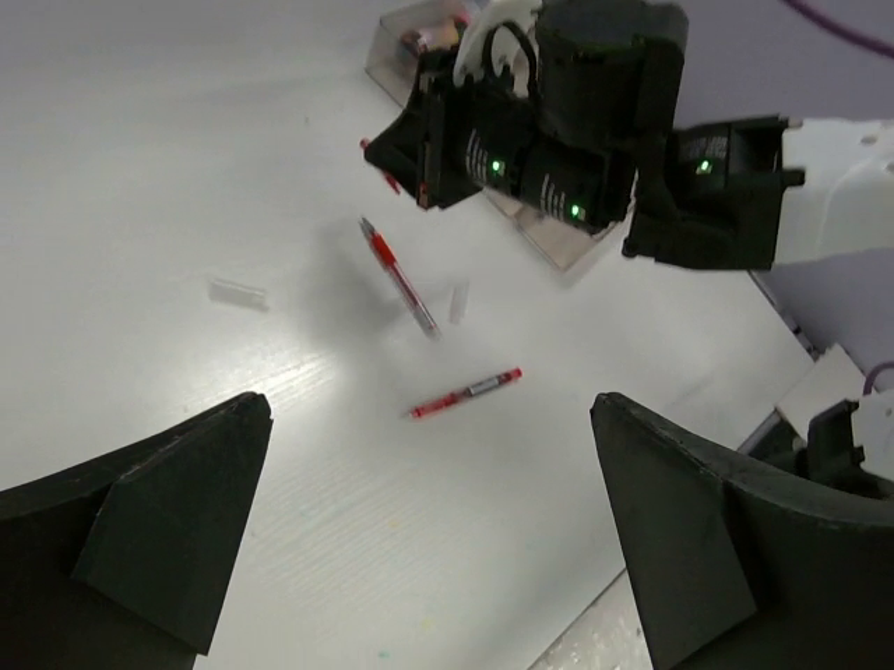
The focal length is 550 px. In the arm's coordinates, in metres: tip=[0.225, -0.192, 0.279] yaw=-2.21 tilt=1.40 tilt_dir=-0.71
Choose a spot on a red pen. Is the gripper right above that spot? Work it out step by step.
Red pen: at (380, 247)
Where the gripper would land: (291, 542)
Gap right in the picture ≈ 0.043 m
Gap up in the picture ≈ 0.251 m
Picture right, in the arm's axes = (cos(yaw), sin(yaw)) = (cos(-2.21), sin(-2.21)) = (-0.597, -0.803)
Picture up, in the arm's axes = (-sin(yaw), cos(yaw)) = (0.803, -0.597)
Move = gap right × picture right + gap up × picture up = 0.043 × (-0.597, -0.803) + 0.251 × (0.803, -0.597) = (0.176, -0.184) m
New position = tip + move = (0.225, -0.192) + (0.176, -0.184) = (0.401, -0.376) m
Distance to move = √(0.176² + (-0.184)²) = 0.255 m
Lined up (within 0.02 m)? 0.255 ≥ 0.02, so no
